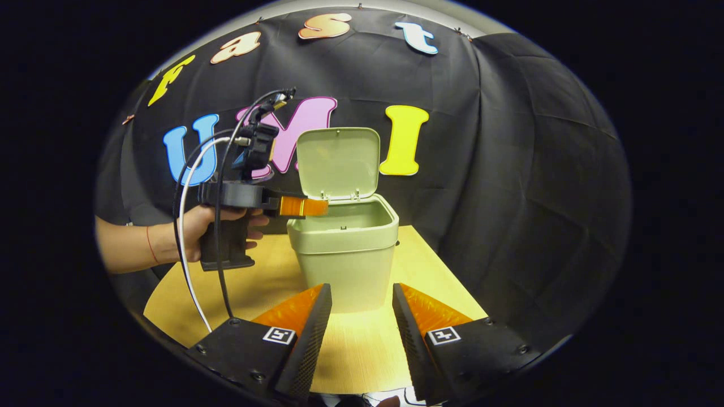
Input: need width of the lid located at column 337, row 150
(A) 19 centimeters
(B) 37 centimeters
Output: (A)
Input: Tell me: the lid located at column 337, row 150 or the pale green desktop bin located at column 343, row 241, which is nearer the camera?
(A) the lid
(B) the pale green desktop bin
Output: (B)
